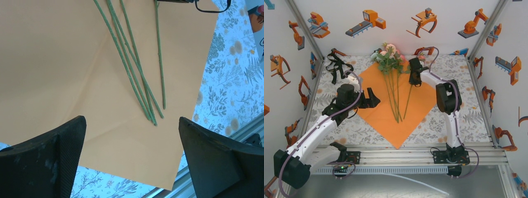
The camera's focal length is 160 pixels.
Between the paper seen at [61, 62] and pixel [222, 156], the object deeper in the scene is the paper seen at [61, 62].
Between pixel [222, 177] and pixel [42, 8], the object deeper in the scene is pixel [42, 8].
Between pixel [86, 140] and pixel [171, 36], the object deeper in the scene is pixel [171, 36].
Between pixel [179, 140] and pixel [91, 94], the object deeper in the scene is pixel [179, 140].
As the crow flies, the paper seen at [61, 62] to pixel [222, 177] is 285 mm.
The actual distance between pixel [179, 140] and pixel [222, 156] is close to 336 mm.
